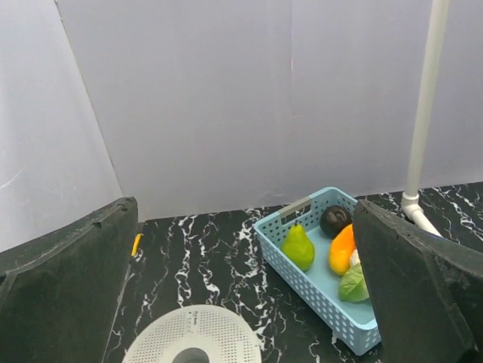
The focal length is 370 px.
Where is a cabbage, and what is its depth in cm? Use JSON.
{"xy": [352, 287], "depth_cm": 60.6}
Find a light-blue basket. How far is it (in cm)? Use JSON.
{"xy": [309, 286], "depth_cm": 59.3}
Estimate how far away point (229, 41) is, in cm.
70.3
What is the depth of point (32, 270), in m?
0.078
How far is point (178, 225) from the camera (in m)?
0.874
